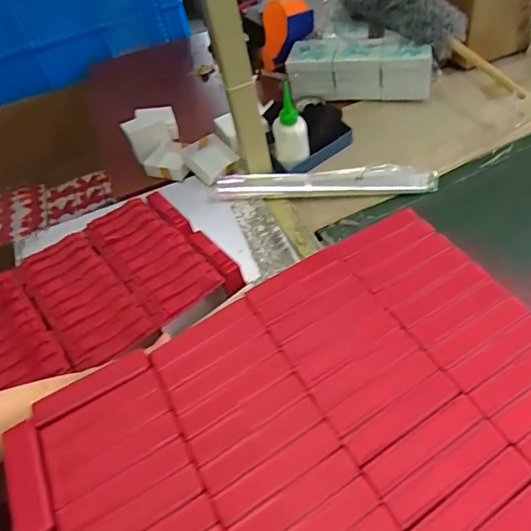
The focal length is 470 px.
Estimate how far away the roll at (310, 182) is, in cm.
78.2
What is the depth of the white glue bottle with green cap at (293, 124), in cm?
77.5
